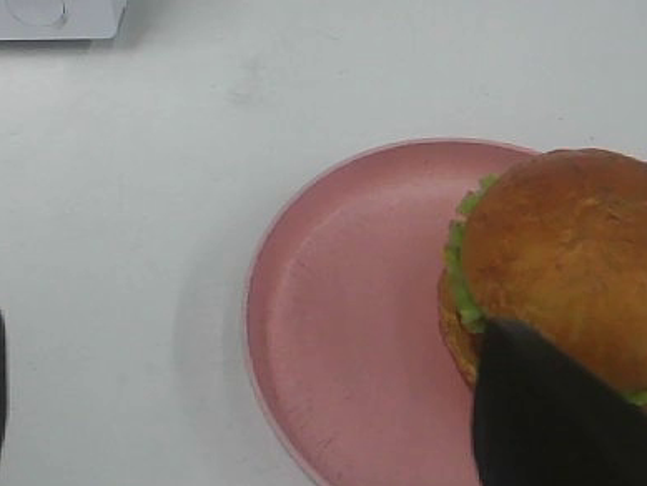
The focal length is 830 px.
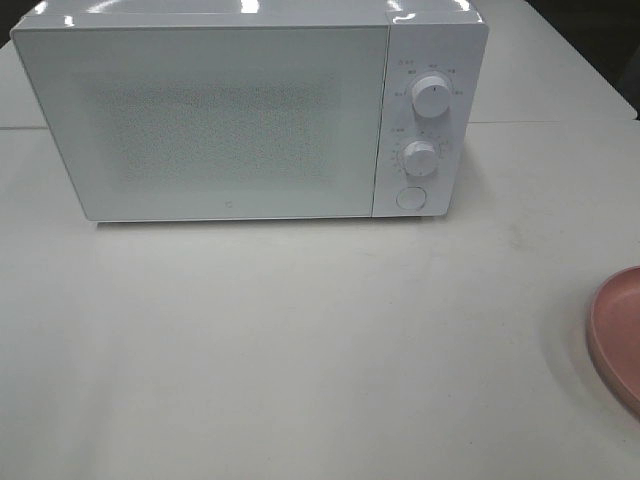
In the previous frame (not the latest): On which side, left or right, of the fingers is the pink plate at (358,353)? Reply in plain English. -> For alignment with the pink plate at (358,353), the direction of travel is right.
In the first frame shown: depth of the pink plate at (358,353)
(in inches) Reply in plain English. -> The camera is separated from the pink plate at (358,353) by 15.1 inches.
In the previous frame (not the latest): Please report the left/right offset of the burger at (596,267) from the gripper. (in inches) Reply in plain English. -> To line the gripper up with the burger at (596,267), it needs to move 4.9 inches right.
